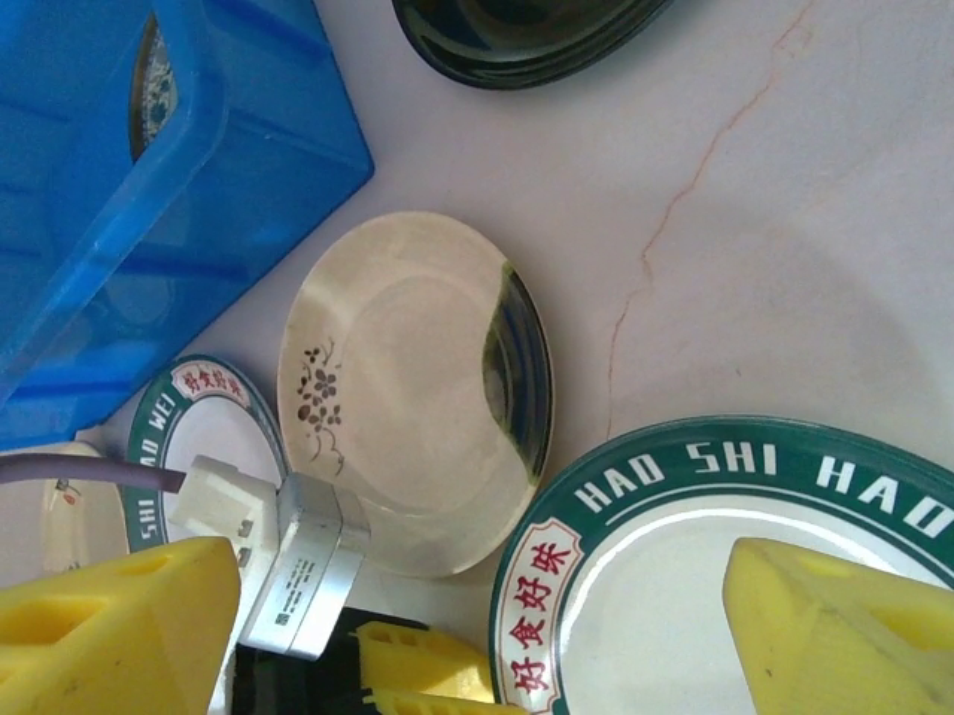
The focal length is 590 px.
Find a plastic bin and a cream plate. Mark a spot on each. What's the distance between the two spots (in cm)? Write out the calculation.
Plastic bin: pixel (124, 252), depth ≈ 23.5 cm
Cream plate: pixel (415, 380), depth ≈ 25.6 cm
Difference in the image plane ≈ 12.7 cm
Depth difference = 25.6 - 23.5 = 2.1 cm
Distance = sqrt(difference in the image plane^2 + depth difference^2) = sqrt(12.7^2 + 2.1^2) = 12.9 cm
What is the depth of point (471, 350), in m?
0.237
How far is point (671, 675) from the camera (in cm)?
19.3
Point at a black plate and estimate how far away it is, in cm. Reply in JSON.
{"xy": [485, 43], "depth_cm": 21.9}
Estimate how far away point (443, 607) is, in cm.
25.0
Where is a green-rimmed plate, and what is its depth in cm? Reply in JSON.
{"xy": [607, 618], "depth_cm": 20.7}
